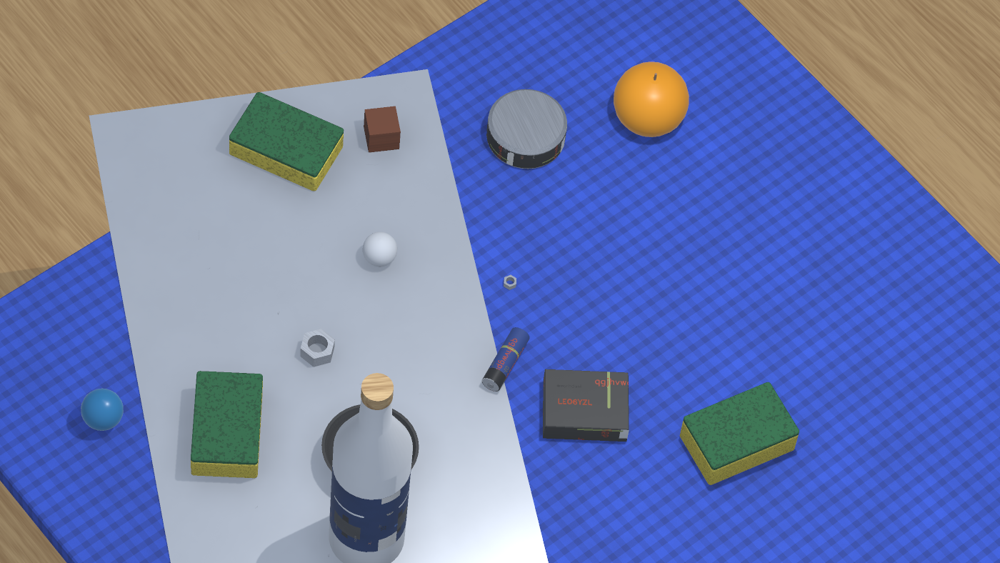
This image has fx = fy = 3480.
> Please tell me the depth of the cube at pixel <381, 129> as seen from the camera.
3.70 m
> Estimate, in the real 3D scene, the distance from the box at pixel <586, 405> to the nut at pixel <317, 339>.
0.29 m
> Is it more than 3.6 m from the camera to the point at <992, 4>?
Yes
> The point at <322, 148> to the cube at pixel <381, 129>, how far?
0.07 m
> depth of the box at pixel <586, 405>
3.55 m
> Let me know whether the nut at pixel <317, 339> is farther from the camera than 7.6 m.
No
> Check whether the distance from the camera to the point at <668, 113> is below 5 m.
Yes
> How far does the point at <936, 380> lie from the point of view of this shot?
3.63 m
